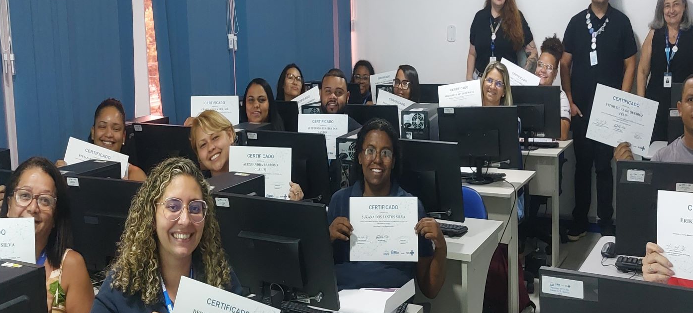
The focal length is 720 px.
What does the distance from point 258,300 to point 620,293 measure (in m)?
1.25

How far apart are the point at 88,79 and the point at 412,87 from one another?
8.19 feet

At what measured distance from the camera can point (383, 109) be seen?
4.73 m

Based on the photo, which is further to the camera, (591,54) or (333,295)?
(591,54)

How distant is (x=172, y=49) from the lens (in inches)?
223

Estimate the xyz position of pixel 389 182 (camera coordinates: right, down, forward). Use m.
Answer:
(0.19, 0.11, 3.09)

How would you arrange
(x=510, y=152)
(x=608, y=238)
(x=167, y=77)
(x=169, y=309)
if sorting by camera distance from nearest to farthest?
(x=169, y=309), (x=608, y=238), (x=510, y=152), (x=167, y=77)

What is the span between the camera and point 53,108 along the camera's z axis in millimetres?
4608

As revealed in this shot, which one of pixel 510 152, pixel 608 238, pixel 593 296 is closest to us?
pixel 593 296

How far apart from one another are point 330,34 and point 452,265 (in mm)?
4822

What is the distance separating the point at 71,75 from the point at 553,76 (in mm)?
3867

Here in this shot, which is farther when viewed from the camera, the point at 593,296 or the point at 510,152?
the point at 510,152

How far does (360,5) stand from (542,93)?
3226 mm

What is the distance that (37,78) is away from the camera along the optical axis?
14.8ft

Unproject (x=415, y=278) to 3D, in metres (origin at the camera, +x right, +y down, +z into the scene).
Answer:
(0.27, 0.49, 2.87)

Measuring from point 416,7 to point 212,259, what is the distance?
5.76 meters

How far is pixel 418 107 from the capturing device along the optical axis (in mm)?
4554

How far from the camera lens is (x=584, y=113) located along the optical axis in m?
6.30

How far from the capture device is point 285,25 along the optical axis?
677cm

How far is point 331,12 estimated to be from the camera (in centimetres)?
749

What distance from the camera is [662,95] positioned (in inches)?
238

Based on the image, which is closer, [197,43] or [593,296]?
[593,296]

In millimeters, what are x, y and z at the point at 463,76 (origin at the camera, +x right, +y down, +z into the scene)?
(1163, -794, 7180)
